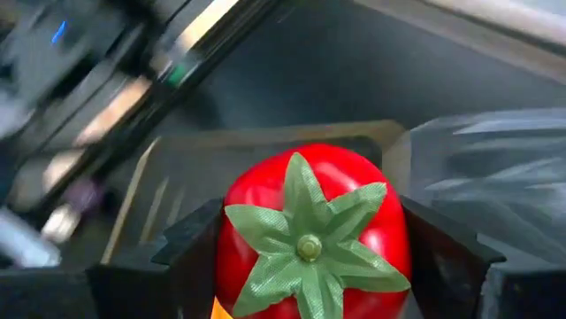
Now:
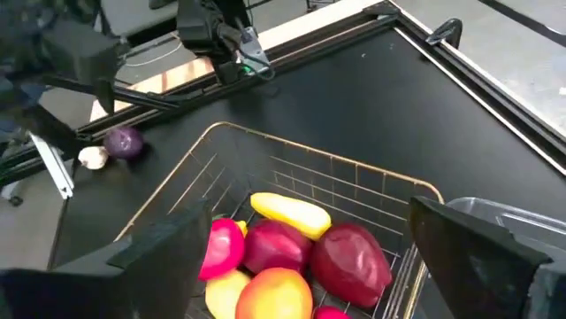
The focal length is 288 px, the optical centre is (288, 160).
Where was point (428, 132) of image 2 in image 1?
[377, 67]
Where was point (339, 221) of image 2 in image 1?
hidden
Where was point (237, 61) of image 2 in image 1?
[166, 69]
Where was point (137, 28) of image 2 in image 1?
[62, 75]
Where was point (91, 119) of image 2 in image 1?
[53, 183]
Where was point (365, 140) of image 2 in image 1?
[318, 100]
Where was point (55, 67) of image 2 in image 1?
moved
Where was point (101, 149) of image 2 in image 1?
[69, 210]
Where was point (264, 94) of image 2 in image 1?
[207, 92]
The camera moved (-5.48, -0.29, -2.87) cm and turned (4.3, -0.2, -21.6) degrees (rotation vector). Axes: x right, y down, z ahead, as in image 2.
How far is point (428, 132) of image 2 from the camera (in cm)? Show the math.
In image 1: (377, 67)
Lens distortion: small
Corrected for the turn = (377, 67) rotated by (-4.3, 0.2, 21.6) degrees = (400, 128)
Parallax in x = 400 - 428 = -28 px
Pixels from centre = 400 - 288 = 112 px
Depth = (focal length · move right - pixels from centre · move ahead) / parallax = (288 · (-5.48) - 112 · (-2.87)) / (-28) = (-1578.24 - (-321.44)) / (-28) = -1256.8 / (-28) = 44.9 cm
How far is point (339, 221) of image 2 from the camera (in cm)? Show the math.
In image 1: hidden, so can't triangulate
Estimated depth ≈ 39.1 cm
